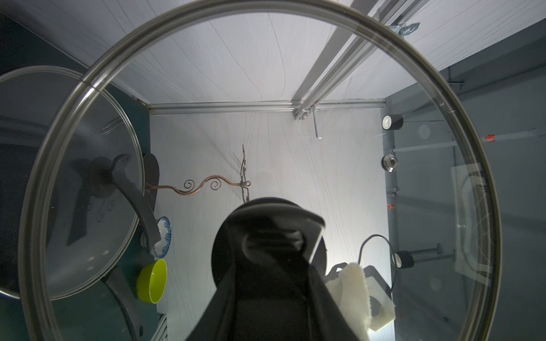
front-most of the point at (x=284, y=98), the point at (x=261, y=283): The point at (x=261, y=283).
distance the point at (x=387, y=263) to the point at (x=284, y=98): 77.9 centimetres.
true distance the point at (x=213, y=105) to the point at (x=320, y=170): 48.3 centimetres.
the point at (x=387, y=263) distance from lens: 81.4 centimetres.
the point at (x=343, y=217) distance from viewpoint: 80.1 centimetres.
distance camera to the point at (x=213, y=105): 71.6 centimetres.
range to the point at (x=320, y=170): 79.7 centimetres.
